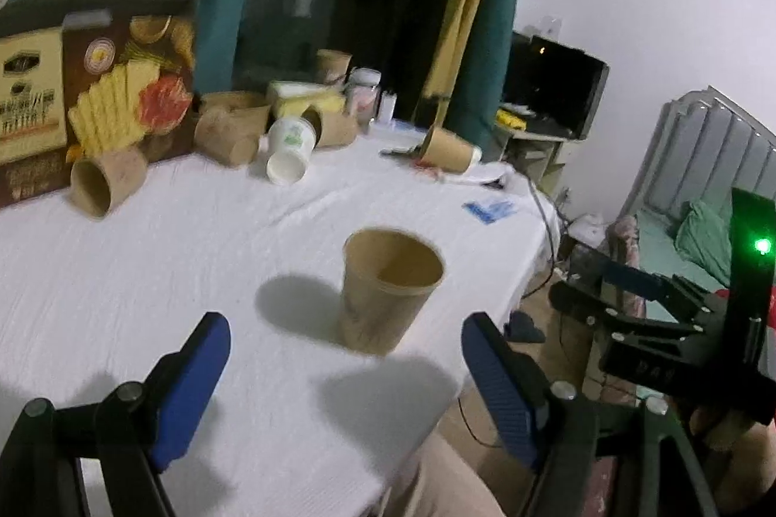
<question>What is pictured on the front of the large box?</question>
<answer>Yellow stick shapes and a round red item</answer>
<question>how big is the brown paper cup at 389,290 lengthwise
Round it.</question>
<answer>about 0.10 meters</answer>
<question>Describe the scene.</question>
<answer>A gripper with two dark blue pads reaches over a table covered in white cloth, with a brown paper cup standing between its jaws. More cups, some lying on their sides, and a large printed box sit toward the back. To the right are a bed with a padded headboard and a black screen on a small stand.</answer>
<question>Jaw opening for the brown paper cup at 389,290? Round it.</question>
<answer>about 0.06 meters</answer>
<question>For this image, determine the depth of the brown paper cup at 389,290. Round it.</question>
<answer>about 0.22 meters</answer>
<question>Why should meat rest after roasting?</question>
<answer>Resting helps the meat hold on to its juices when it is cut.</answer>
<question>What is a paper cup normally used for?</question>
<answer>It is normally used for holding drinks.</answer>
